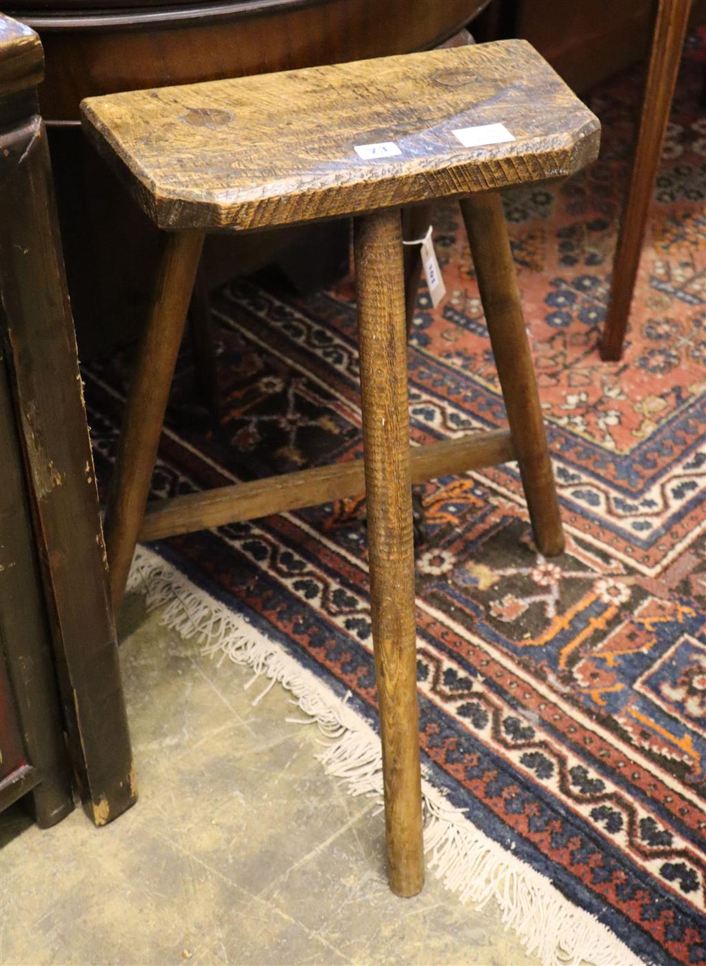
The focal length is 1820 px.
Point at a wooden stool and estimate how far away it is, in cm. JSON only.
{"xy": [366, 180], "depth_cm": 114.5}
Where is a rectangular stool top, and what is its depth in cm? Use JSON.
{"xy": [344, 137], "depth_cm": 118.4}
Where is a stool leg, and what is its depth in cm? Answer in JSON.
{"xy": [388, 534], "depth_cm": 128.1}
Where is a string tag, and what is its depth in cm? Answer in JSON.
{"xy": [431, 267], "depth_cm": 148.9}
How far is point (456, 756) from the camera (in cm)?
148.2
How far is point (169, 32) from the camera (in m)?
1.215
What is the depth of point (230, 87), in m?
1.237
